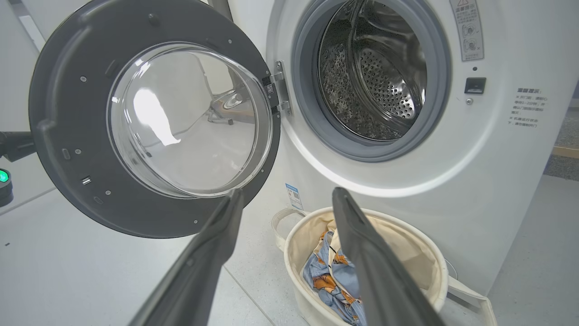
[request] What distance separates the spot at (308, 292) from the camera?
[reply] I'd say 14.7 inches.
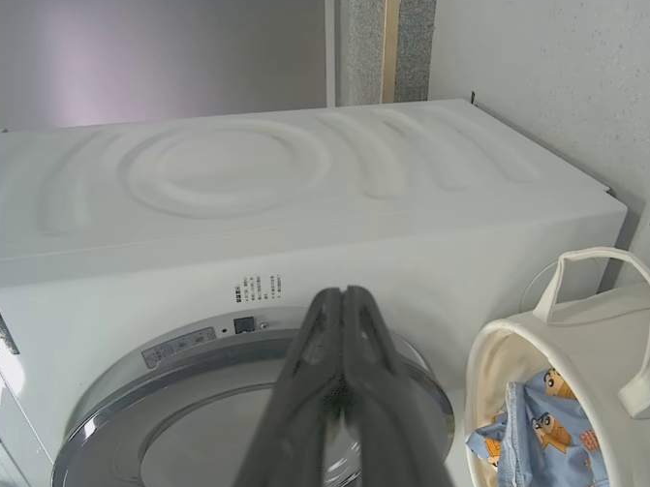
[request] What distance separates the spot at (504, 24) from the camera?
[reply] I'd say 29.5 inches.
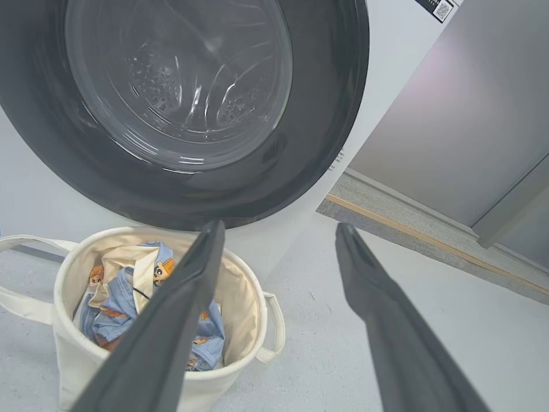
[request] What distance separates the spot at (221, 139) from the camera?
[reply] I'd say 17.7 inches.
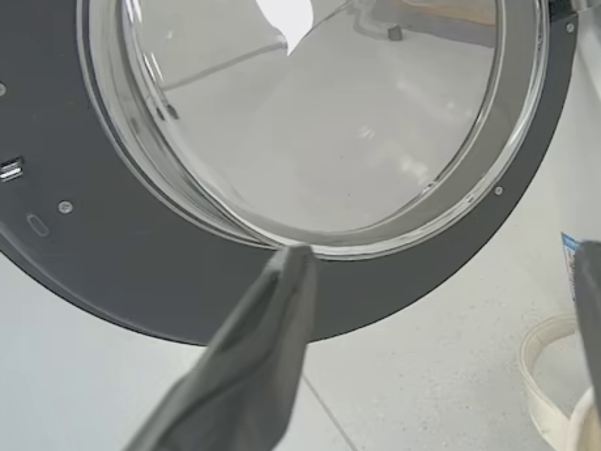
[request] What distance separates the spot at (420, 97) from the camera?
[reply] I'd say 18.5 inches.
